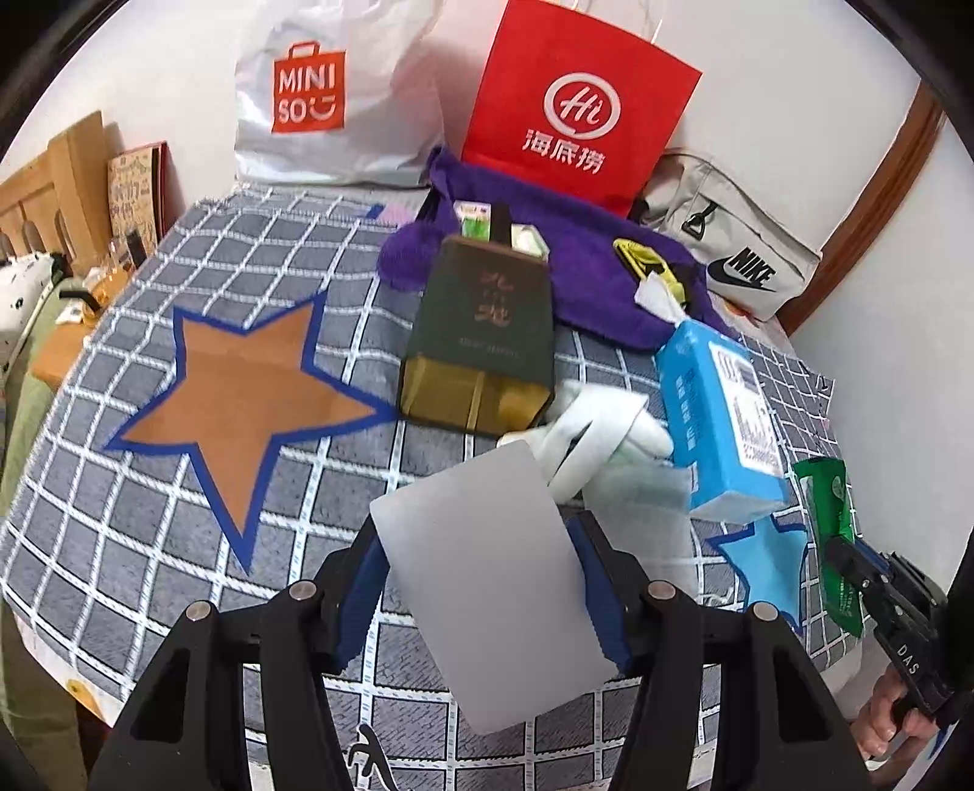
Q1. Suppose the white sponge block located at (494, 585) doesn't move. Would the blue tissue pack located at (719, 414) have to travel farther from the camera or closer to the camera to reach it?
A1. Closer

Q2. Can you tell whether the dark green box located at (487, 341) is farther from the camera or closer to it than the beige Nike bag located at (731, 244)?
A2. Closer

Q3. To get to the beige Nike bag located at (731, 244), must the purple cloth located at (579, 262) move right or left in the picture?
A3. Right

